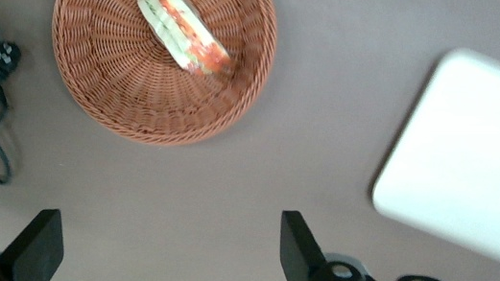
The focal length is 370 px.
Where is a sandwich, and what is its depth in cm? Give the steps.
Location: (182, 36)
Edges: (164, 45), (198, 17)
Size in the image = sqrt((198 - 164)^2 + (45 - 17)^2) = 44 px
True size: about 5.1 cm
Depth = focal length * true size / size in the image = 370 * 5.1 / 44 = 42.9 cm
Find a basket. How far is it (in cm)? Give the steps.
Location: (103, 52)
Edges: (52, 32), (275, 32)
Size in the image = 275 - 52 = 223 px
True size: about 29.4 cm
Depth = focal length * true size / size in the image = 370 * 29.4 / 223 = 48.8 cm
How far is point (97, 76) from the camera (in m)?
0.533
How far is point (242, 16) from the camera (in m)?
0.516
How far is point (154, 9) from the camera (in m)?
0.469
